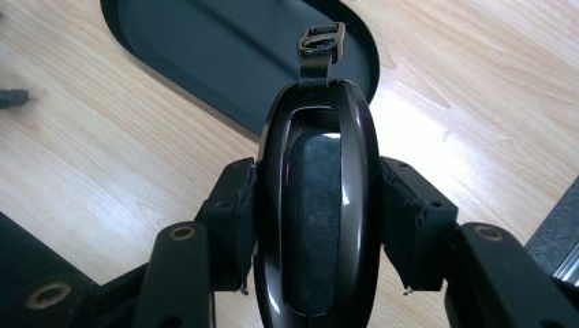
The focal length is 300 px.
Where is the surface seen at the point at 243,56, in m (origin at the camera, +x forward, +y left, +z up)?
(0.318, 0.048, 0.115)

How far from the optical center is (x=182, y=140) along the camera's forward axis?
0.322 meters

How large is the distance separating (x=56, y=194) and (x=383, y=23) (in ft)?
1.319

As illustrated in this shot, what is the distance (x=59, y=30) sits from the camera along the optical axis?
0.323 m

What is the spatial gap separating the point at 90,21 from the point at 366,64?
303 mm

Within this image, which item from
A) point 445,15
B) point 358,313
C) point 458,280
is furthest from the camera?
point 445,15

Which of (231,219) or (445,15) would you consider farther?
(445,15)

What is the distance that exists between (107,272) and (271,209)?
322 mm

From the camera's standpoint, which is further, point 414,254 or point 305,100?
point 305,100

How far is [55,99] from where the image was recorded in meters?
0.325

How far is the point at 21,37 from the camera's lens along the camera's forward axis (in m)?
0.324

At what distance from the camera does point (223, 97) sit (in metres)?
0.319

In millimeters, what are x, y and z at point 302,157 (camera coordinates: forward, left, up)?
(95, -4, 2)

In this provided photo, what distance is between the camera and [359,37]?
312 mm

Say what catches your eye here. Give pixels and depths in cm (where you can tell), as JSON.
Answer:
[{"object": "metal ring", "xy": [321, 37]}, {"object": "glossy dark oval key fob", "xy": [314, 185], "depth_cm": 9.3}]

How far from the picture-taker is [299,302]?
9.1 centimetres

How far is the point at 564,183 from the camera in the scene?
0.312 metres

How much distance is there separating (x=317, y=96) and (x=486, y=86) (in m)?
0.299
